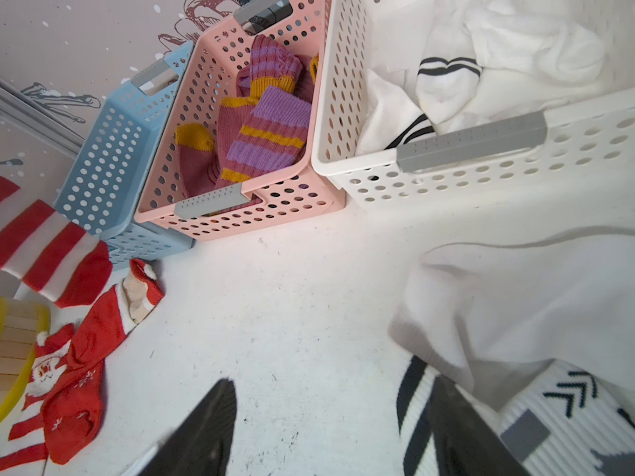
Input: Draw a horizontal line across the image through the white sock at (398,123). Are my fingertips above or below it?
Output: below
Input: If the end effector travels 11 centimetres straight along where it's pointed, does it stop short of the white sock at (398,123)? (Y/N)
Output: Y
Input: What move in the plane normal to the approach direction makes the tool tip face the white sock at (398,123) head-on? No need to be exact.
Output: 6 centimetres to the right / 3 centimetres up
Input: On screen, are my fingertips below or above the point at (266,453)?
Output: above
